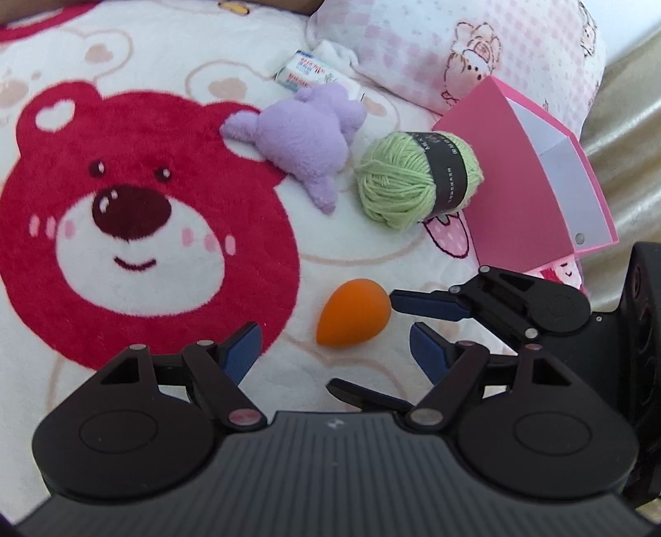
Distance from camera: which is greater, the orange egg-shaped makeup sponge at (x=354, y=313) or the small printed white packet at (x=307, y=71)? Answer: the small printed white packet
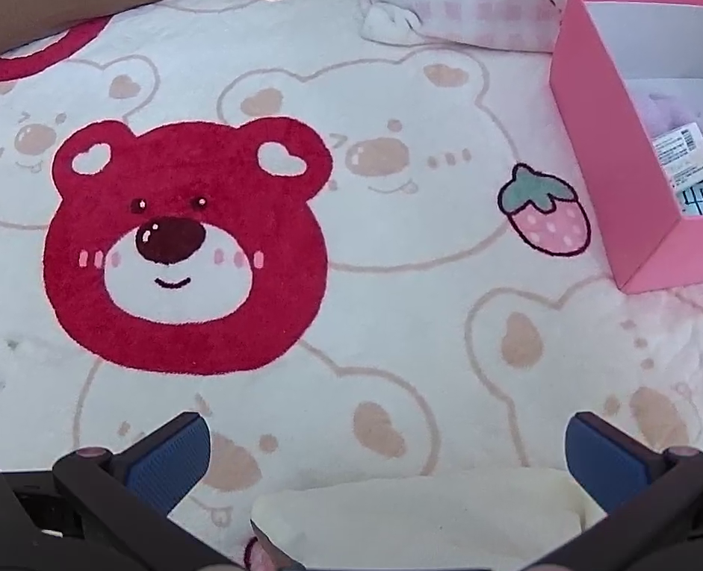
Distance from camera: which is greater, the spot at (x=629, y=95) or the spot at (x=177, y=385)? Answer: the spot at (x=177, y=385)
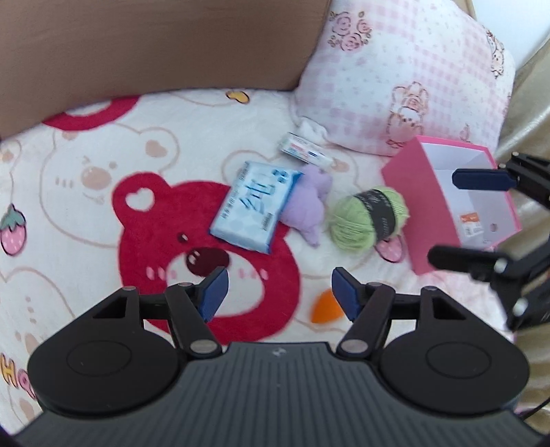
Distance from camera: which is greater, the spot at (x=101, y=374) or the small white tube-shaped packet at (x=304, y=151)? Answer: the small white tube-shaped packet at (x=304, y=151)
